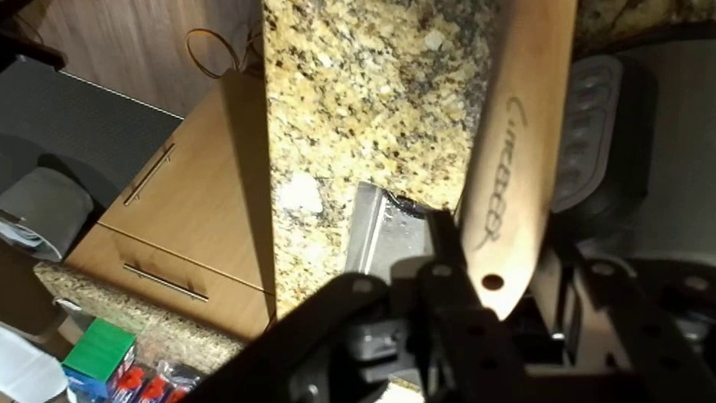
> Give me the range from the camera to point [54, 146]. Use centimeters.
About 270.4 centimeters.
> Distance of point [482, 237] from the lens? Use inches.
That's 6.1 inches.
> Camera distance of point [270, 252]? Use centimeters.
Close to 131.9 centimeters.
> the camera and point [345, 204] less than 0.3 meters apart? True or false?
False
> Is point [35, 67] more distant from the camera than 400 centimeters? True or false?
False
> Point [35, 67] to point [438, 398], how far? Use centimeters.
The distance is about 254.2 centimeters.
